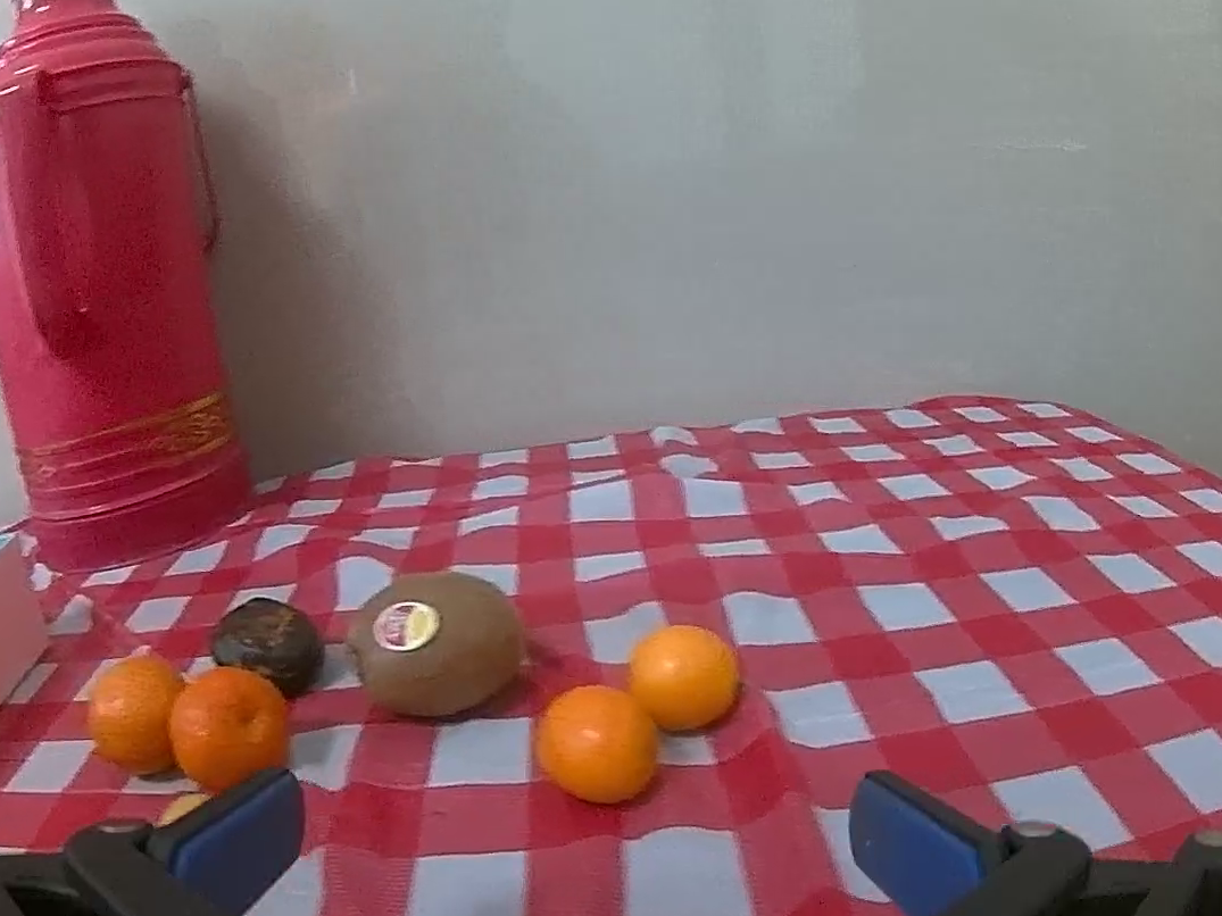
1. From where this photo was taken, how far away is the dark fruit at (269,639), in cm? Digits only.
28.9
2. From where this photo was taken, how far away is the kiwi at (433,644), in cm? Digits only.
25.3
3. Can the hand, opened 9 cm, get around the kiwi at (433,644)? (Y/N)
Y.
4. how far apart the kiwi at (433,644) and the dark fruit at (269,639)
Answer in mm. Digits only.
75
